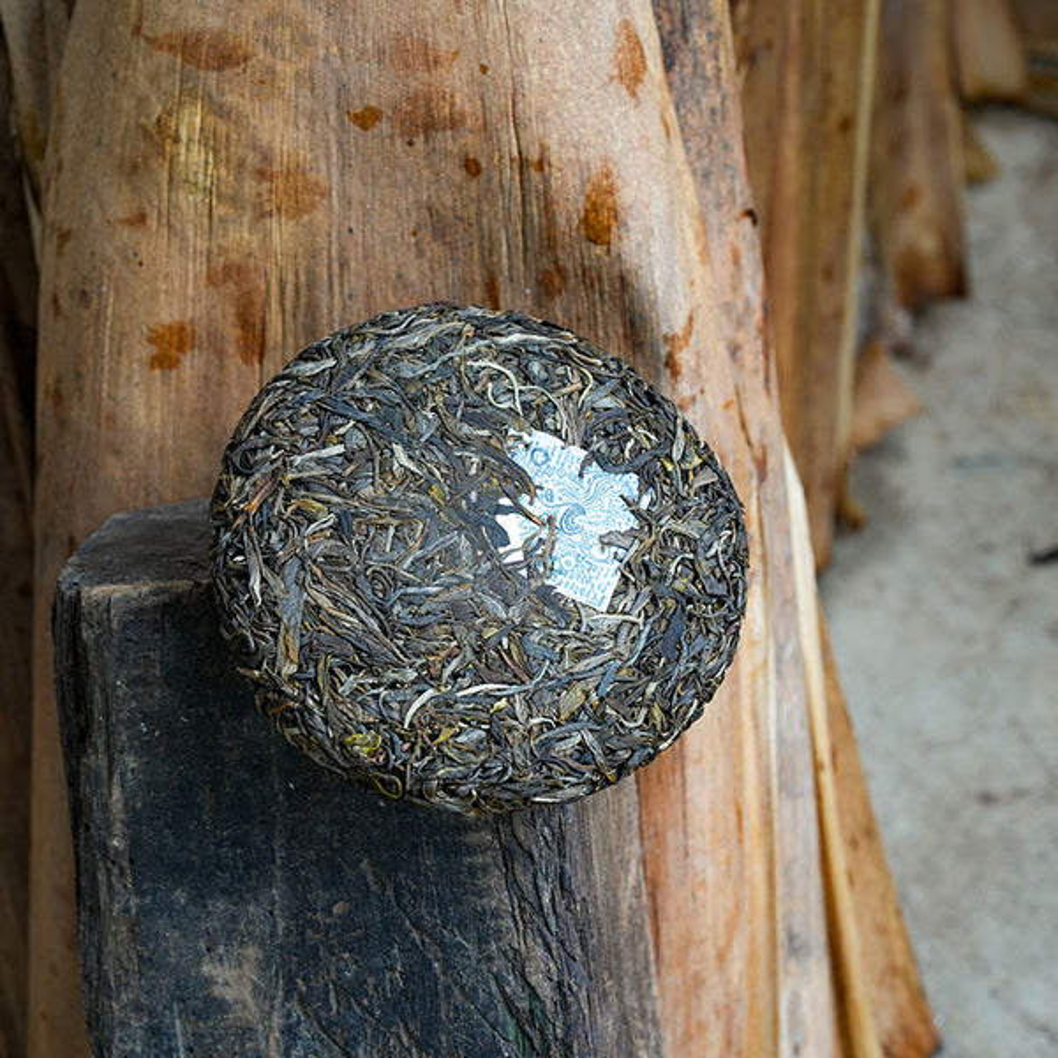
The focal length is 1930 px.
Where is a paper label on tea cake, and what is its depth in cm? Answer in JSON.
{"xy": [573, 515], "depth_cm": 68.0}
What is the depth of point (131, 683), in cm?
74.2
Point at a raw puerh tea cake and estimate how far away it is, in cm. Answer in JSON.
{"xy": [476, 559], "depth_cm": 67.2}
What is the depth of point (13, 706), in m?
1.00
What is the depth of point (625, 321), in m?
0.83
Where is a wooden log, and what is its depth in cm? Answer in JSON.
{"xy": [309, 861], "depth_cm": 75.0}
